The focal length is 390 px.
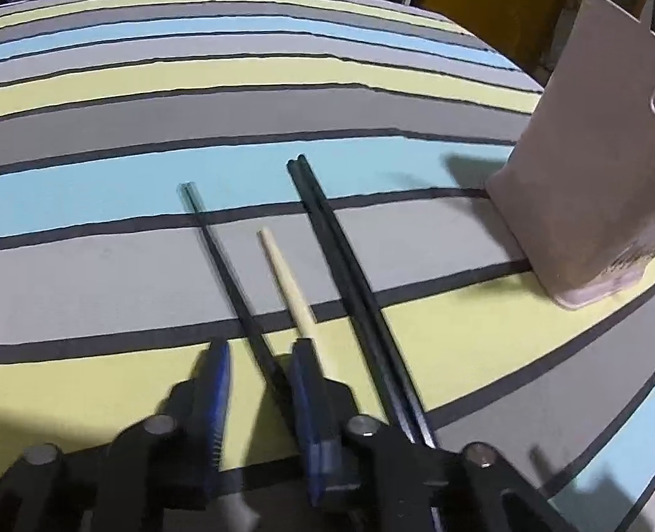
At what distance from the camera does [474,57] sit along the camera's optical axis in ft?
1.337

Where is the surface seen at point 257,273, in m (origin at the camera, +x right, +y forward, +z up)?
(-0.027, 0.148, -0.003)

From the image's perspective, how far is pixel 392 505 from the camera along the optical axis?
0.058 metres

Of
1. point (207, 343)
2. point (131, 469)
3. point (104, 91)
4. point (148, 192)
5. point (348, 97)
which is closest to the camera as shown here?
point (131, 469)

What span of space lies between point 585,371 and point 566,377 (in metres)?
0.017

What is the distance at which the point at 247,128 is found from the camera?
19.9 centimetres

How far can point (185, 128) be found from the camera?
0.188 meters

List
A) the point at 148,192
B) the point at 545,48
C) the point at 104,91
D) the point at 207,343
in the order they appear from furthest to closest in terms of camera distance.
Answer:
the point at 545,48 > the point at 104,91 > the point at 148,192 > the point at 207,343

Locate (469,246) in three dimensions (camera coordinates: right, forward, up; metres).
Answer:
(0.072, 0.189, 0.009)

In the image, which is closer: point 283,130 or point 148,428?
point 148,428

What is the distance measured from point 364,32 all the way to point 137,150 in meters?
0.294

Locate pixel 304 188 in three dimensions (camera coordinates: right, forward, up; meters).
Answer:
(-0.011, 0.181, 0.036)

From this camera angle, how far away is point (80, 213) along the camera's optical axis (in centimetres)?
14.1

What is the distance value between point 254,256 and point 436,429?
0.318 ft

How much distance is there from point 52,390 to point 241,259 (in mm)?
87

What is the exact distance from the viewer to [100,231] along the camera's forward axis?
0.456 feet

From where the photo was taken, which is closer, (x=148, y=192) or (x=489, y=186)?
(x=148, y=192)

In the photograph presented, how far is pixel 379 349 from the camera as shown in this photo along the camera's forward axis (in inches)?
5.51

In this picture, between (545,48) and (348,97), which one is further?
(545,48)

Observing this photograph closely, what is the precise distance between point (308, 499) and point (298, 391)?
0.132 ft

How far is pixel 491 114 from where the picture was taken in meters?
0.302

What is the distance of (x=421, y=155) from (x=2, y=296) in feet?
0.746

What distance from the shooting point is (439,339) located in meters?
0.152
